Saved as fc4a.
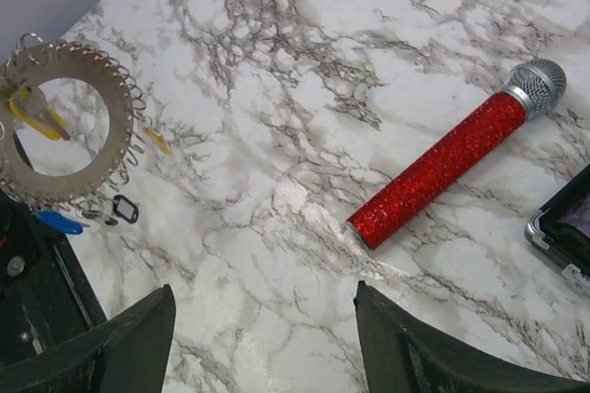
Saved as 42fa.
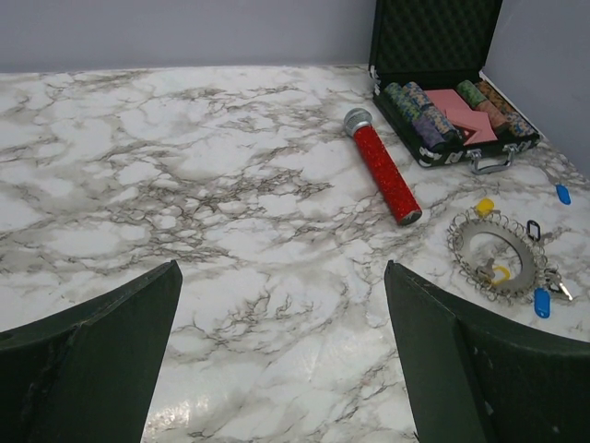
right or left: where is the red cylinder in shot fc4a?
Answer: Right.
